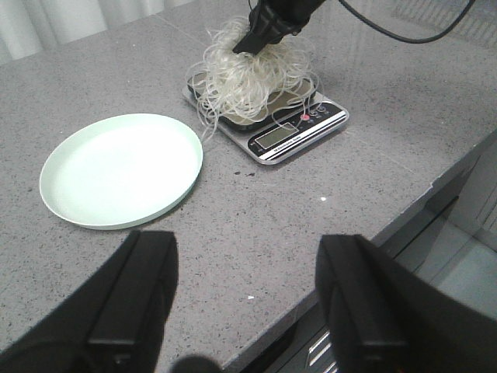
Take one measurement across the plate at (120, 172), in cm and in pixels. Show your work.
Physical size ≈ 17.9 cm
Edges: (41, 195), (202, 149)
Apparent size = √((202 - 41)² + (195 - 149)²) = 167 px
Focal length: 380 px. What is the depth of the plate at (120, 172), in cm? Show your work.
Depth = focal length · physical size / apparent size = 380 · 17.9 / 167 = 40.7 cm
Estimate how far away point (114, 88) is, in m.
0.593
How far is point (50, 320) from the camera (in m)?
0.075
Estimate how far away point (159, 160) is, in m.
0.463
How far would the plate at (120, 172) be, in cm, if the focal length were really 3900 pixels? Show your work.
Depth = focal length · physical size / apparent size = 3900 · 17.9 / 167 = 418.0 cm
